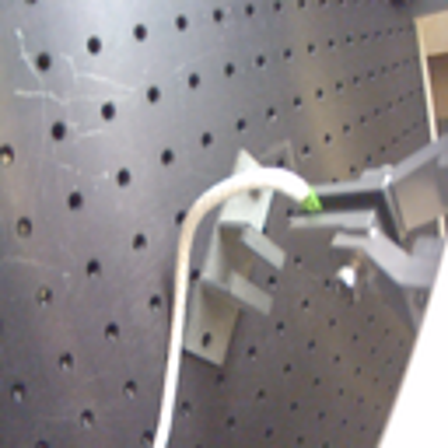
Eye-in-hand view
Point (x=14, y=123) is 0.0cm above the table.
